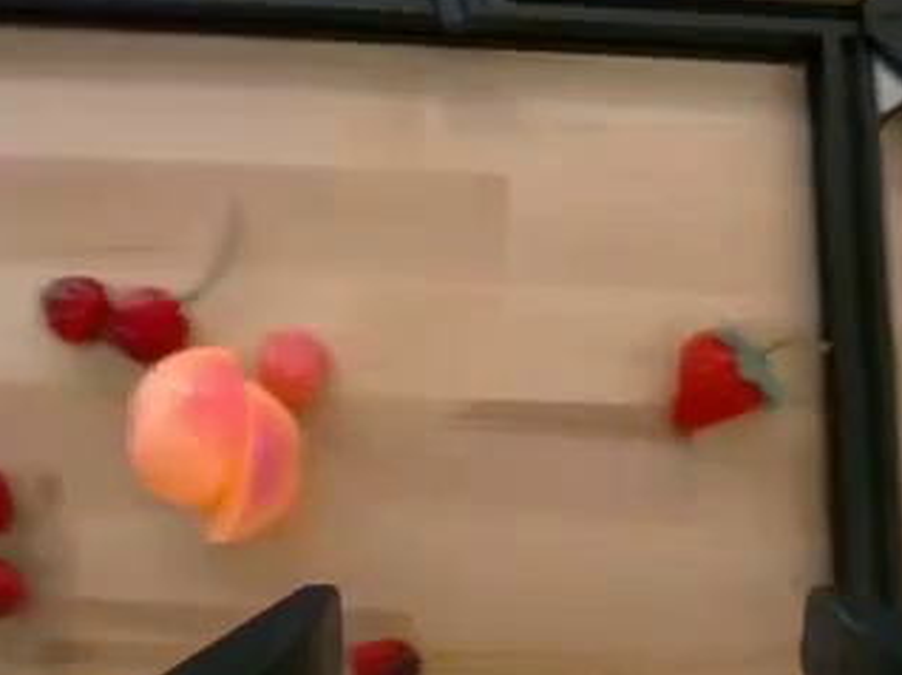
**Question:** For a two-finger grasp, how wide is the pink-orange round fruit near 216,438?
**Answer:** 6.1 cm

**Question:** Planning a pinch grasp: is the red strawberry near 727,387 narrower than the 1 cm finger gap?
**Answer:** no

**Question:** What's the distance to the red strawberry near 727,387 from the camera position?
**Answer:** 31.5 cm

